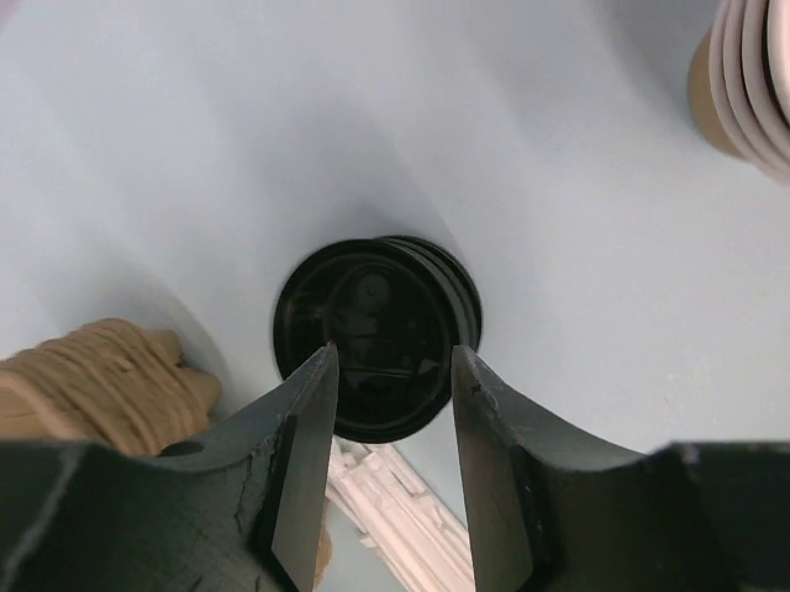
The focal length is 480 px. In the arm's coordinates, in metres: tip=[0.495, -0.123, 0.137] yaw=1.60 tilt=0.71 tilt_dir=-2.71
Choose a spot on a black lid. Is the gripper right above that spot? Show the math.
Black lid: pixel (393, 301)
Where the gripper would land: (440, 309)
Offset right in the picture ≈ -0.022 m
Offset up in the picture ≈ 0.002 m
Picture right, in the arm's axes = (cos(yaw), sin(yaw)) = (cos(1.60), sin(1.60)) = (-0.029, 1.000)
Picture up, in the arm's axes = (-sin(yaw), cos(yaw)) = (-1.000, -0.029)
Move = offset right × picture right + offset up × picture up = -0.022 × (-0.029, 1.000) + 0.002 × (-1.000, -0.029) = (-0.001, -0.022) m
Goal = tip + move = (0.495, -0.123) + (-0.001, -0.022) = (0.494, -0.145) m
Length of the move = √((-0.001)² + (-0.022)²) = 0.022 m
Lined up (within 0.02 m)? 0.022 ≥ 0.02, so no
